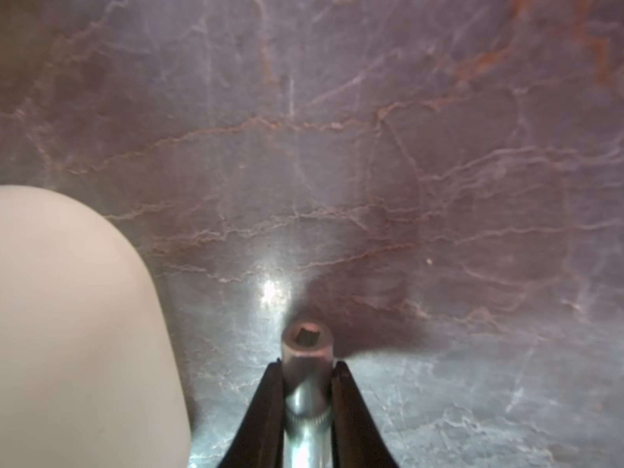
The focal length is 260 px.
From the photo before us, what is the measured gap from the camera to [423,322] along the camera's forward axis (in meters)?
0.094

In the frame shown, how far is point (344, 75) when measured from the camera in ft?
0.235

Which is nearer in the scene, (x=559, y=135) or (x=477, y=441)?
(x=559, y=135)

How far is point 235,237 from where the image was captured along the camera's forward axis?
0.092 meters

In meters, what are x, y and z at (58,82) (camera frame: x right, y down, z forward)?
(-0.082, -0.045, 0.081)

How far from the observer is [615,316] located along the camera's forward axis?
0.086 meters

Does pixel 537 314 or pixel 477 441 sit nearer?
pixel 537 314

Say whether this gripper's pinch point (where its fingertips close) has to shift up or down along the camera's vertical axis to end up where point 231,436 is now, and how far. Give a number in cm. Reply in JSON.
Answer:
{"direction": "down", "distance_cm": 4.3}

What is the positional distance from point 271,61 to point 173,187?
50mm

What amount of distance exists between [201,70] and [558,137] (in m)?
0.100

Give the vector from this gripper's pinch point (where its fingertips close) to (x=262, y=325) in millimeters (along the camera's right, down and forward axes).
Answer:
(-18, -16, 8)

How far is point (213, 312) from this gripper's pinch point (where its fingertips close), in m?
0.044

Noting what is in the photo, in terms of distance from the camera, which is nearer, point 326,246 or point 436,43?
point 436,43

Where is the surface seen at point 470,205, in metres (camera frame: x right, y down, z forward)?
(0.047, -0.008, 0.079)

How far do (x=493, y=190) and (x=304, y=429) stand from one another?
0.090 m

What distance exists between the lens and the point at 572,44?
64mm

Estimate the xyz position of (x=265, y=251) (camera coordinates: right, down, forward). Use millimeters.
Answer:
(-17, 6, 93)

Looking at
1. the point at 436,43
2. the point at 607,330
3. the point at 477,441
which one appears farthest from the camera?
the point at 477,441

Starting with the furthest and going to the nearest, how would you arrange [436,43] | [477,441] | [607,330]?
[477,441] → [607,330] → [436,43]

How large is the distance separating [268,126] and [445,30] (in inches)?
2.01

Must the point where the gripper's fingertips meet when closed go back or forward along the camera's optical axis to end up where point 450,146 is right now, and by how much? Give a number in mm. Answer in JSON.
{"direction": "back", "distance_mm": 21}

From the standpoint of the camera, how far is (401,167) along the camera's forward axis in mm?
78

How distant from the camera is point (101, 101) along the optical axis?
82mm

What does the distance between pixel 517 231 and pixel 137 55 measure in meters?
0.123

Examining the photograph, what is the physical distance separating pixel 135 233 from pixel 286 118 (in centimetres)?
6.9

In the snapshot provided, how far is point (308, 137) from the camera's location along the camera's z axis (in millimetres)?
78

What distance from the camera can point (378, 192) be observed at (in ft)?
0.266
